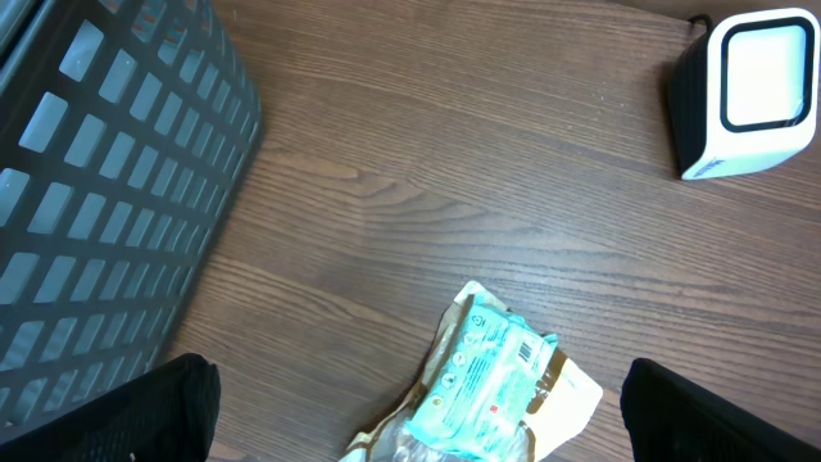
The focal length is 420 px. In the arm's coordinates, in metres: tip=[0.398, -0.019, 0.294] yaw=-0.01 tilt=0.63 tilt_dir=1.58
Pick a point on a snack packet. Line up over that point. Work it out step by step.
Snack packet: at (503, 398)
Going straight down, the gripper lands at: (415, 324)
Gap right in the image: about 0.071 m
Gap up in the image: about -0.055 m
Image right, in the arm's axes = (cos(yaw), sin(yaw)) = (cos(-0.01), sin(-0.01)) = (1.000, -0.010)
Image up, in the arm's axes = (-sin(yaw), cos(yaw)) = (0.010, 1.000)
Move = gap right * image right + gap up * image up = 0.071 * (1.000, -0.010) + (-0.055) * (0.010, 1.000) = (0.070, -0.056) m
Target = tip + move = (0.398, -0.019) + (0.070, -0.056) = (0.468, -0.075) m
Length of the move = sqrt(0.070^2 + (-0.056)^2) = 0.090 m
Lined up already (within 0.02 m)? 0.090 >= 0.02, so no
